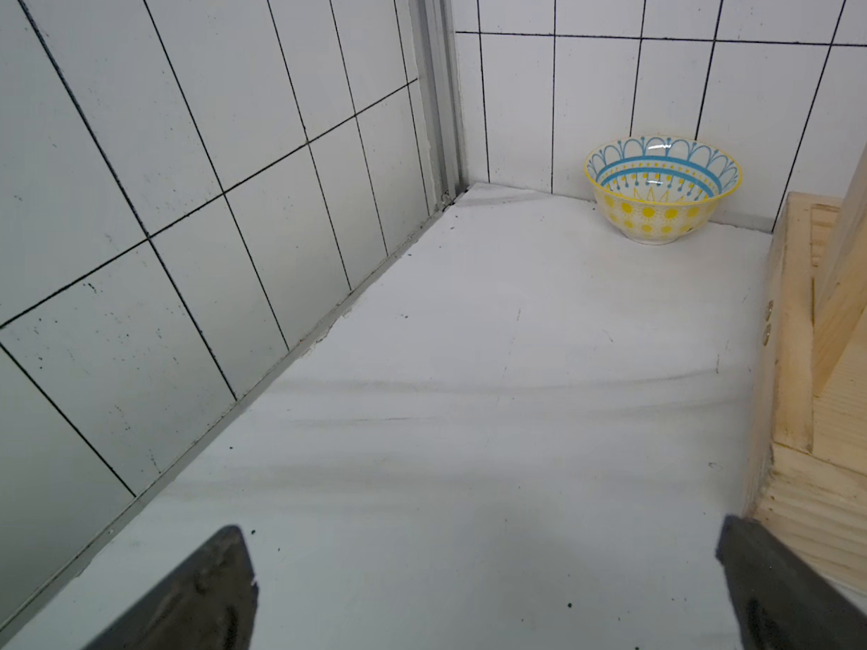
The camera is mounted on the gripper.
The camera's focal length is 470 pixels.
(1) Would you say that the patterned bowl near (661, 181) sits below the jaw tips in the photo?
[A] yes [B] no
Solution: B
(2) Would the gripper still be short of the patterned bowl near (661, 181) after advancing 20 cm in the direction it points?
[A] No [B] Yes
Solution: B
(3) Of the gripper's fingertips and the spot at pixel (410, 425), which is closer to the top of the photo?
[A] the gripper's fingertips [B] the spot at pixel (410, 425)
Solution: B
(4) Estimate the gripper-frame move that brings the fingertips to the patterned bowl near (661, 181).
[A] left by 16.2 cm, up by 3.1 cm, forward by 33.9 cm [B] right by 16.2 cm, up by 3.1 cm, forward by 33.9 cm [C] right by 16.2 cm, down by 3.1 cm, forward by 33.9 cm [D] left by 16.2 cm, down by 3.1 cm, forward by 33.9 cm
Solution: C
